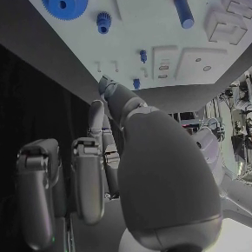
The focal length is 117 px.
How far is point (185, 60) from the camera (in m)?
0.23
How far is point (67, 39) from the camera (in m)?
0.16
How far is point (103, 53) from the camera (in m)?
0.21
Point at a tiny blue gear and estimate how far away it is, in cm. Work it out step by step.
Pixel: (104, 23)
Opposite edges: (103, 12), (103, 34)
Span in the image = 34 - 12 = 22 px
True span ~ 2.7 cm
Distance from the camera = focal length * true span / span in the image = 117 * 2.7 / 22 = 14.4 cm
